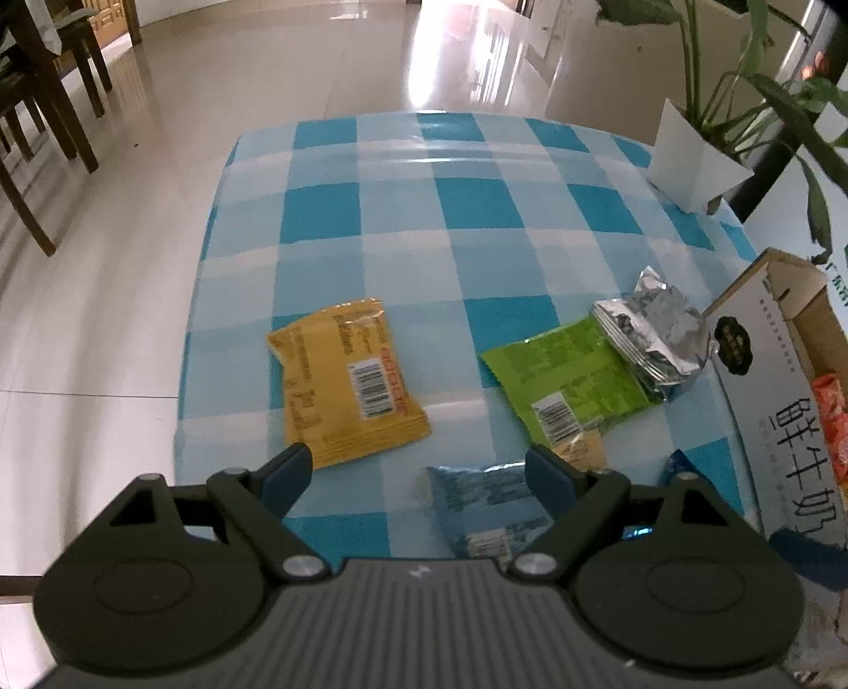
If a robot asked for the item further right, in the camera's view, chose wrongly, which did it take, the yellow packet near (349, 405) or the green packet near (563, 379)?
(A) the yellow packet
(B) the green packet

A

With the camera turning rightward, would whatever is at the centre of the current view leave the shot earlier or later than the crinkled silver packet near (655, 328)?
(A) earlier
(B) later

A

An arrow drawn on the photo from the yellow packet near (349, 405) to the green packet near (563, 379) points which way horizontally, left or right?
(A) right
(B) left

A

